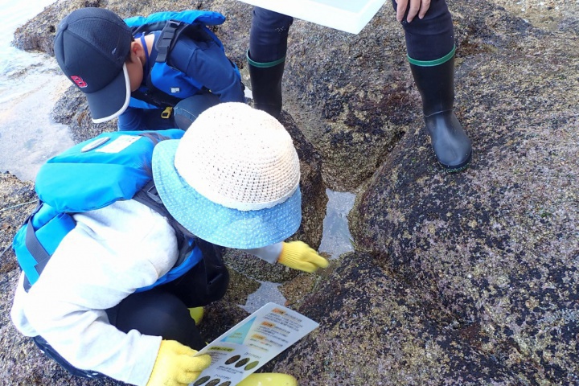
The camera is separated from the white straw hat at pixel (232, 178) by 116.0 centimetres.
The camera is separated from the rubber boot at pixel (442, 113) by 160.2 centimetres.
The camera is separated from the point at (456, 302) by 144.5 centimetres.
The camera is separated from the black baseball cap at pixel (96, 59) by 164.3 centimetres.
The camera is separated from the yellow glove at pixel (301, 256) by 157.7 centimetres.
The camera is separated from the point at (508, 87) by 177.2 centimetres.
